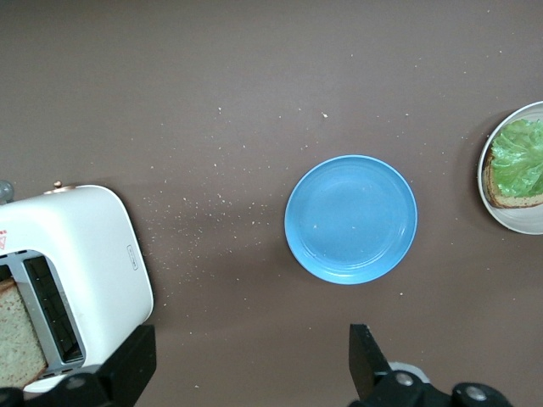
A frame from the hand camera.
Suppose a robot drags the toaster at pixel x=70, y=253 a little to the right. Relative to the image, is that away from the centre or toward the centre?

toward the centre

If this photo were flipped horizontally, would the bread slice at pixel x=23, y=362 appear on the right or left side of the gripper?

right

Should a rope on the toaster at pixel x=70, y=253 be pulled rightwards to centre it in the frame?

yes

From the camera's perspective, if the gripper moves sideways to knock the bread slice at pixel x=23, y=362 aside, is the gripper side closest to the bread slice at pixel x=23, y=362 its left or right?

left

